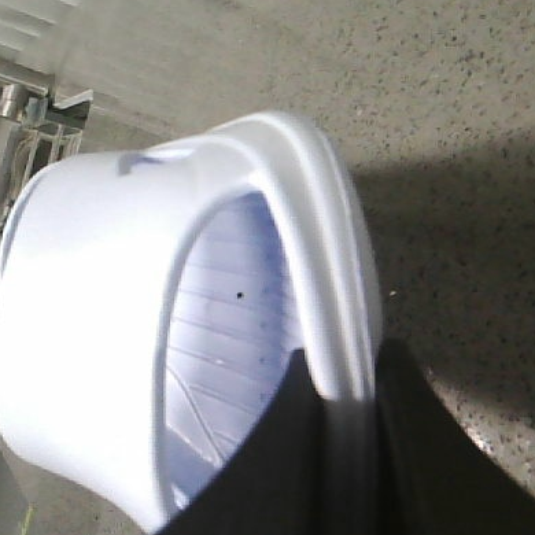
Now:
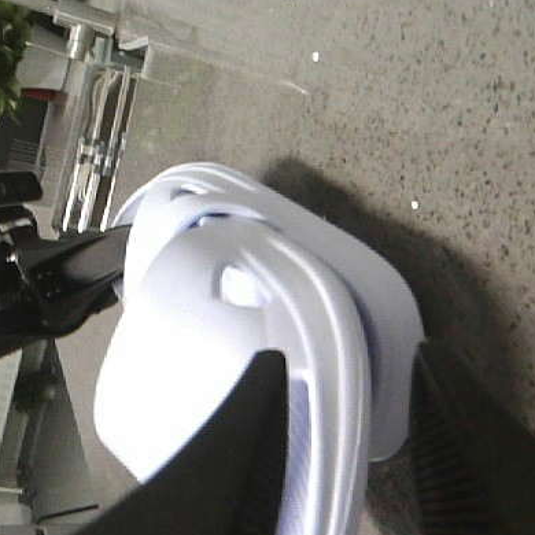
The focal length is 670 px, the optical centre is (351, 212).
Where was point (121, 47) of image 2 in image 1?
[56, 106]
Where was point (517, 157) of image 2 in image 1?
[491, 102]
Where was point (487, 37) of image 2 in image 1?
[456, 22]
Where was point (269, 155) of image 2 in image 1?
hidden
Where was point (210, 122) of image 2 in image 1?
hidden
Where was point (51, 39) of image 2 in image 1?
out of view
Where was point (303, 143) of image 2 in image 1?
hidden
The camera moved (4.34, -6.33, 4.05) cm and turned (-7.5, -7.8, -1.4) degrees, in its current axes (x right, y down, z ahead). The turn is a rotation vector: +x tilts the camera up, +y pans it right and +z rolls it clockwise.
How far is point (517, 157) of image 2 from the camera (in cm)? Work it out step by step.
In image 1: (491, 102)
Lens distortion: small
Without the rotation = (491, 102) rotated by (7.5, 7.8, 1.4) degrees = (600, 8)
Parallax in y = 8 - 157 = -149 px
Pixels from centre = 8 - 212 = -204 px
Depth = (focal length * move down - pixels from centre * move ahead) / parallax = (670 * (-6.33) - (-204) * 4.05) / (-149) = (-4241.1 - (-826.2)) / (-149) = -3414.9 / (-149) = 22.9 cm
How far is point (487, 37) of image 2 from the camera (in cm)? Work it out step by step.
In image 1: (456, 22)
Lens distortion: small
Without the rotation = (456, 22) rotated by (7.5, 7.8, 1.4) degrees = (566, -81)
Parallax in y = -81 - 37 = -118 px
Pixels from centre = -81 - 212 = -293 px
Depth = (focal length * move down - pixels from centre * move ahead) / parallax = (670 * (-6.33) - (-293) * 4.05) / (-118) = (-4241.1 - (-1186.65)) / (-118) = -3054.45 / (-118) = 25.9 cm
